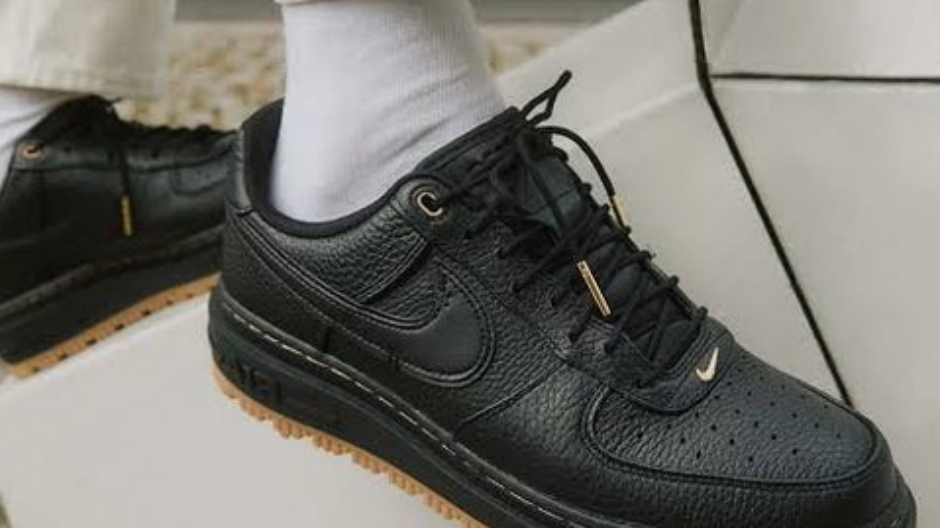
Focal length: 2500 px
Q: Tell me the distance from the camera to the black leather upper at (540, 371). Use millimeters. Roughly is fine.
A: 934 mm
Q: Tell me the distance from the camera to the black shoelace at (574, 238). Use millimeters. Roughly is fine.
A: 940 mm
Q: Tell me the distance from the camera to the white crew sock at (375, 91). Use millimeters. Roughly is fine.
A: 939 mm
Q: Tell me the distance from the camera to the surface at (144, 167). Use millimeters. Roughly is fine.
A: 1208 mm
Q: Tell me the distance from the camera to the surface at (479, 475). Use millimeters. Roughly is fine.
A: 944 mm
